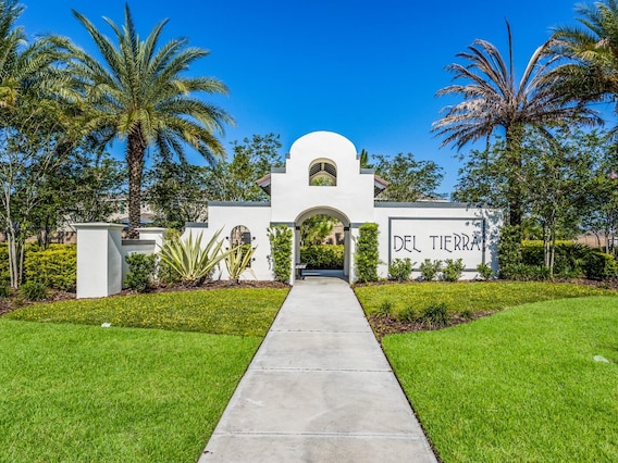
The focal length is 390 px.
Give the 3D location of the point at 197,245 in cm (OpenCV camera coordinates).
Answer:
(-380, 46, 1323)

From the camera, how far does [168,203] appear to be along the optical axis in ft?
69.6

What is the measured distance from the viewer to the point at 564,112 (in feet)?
54.9

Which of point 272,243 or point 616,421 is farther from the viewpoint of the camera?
point 272,243

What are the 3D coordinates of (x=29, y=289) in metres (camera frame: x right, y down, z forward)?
(-7.67, 1.60, 10.58)

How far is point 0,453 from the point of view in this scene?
133 inches

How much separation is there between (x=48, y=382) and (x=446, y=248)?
43.4 feet

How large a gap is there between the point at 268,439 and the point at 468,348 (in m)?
4.04

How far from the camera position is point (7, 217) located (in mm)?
12384

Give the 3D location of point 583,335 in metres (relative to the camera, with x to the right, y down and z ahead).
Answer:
(4.93, 1.86, 7.08)

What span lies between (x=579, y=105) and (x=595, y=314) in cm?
1154

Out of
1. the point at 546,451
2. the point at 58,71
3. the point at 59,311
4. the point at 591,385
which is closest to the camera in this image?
the point at 546,451

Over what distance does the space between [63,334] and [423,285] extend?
34.1ft

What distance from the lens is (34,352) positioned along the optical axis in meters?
6.08

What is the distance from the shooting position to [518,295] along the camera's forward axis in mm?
11244

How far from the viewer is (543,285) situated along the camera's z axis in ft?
42.2

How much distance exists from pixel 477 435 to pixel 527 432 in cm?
52

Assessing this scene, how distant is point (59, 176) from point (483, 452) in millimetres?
17704

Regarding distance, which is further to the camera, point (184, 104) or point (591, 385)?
point (184, 104)

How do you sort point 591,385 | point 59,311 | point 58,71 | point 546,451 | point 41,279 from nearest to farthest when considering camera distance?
point 546,451 → point 591,385 → point 59,311 → point 41,279 → point 58,71

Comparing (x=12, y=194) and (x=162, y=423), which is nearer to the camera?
(x=162, y=423)

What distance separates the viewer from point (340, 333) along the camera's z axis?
24.7ft

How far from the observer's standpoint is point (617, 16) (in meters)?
13.2
